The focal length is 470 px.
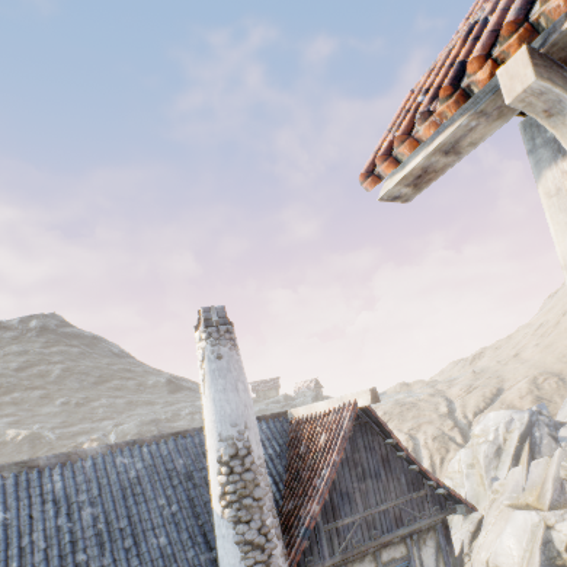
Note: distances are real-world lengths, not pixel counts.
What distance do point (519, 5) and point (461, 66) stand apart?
0.35 metres

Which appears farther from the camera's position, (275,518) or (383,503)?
(383,503)

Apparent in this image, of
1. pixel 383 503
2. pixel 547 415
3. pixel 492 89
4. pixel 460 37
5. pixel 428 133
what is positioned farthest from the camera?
pixel 547 415

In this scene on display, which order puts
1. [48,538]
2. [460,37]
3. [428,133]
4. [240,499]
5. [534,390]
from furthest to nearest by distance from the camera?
1. [534,390]
2. [48,538]
3. [240,499]
4. [460,37]
5. [428,133]

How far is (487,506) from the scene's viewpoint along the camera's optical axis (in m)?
31.0

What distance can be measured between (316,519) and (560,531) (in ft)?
87.7

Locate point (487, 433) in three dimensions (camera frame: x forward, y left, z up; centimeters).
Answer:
(3600, -1709, -1260)

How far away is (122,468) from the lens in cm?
946

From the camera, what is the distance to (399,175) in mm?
2737

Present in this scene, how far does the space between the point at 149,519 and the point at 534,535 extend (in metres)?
28.4

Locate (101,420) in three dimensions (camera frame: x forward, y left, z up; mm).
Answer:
(70845, 26896, -20975)

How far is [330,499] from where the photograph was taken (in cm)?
857

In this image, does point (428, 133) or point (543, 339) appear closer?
point (428, 133)

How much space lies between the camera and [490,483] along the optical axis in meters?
32.5

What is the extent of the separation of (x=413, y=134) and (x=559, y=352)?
6662 cm

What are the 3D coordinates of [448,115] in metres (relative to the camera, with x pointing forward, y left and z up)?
(2.26, -0.80, 0.79)

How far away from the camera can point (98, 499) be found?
878 cm

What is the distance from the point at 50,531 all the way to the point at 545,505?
30.7 meters

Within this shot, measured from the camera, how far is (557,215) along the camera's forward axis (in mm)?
2221

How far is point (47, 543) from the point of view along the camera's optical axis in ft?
26.0

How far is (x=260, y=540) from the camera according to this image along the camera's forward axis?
24.0 ft

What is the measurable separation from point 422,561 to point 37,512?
759 centimetres
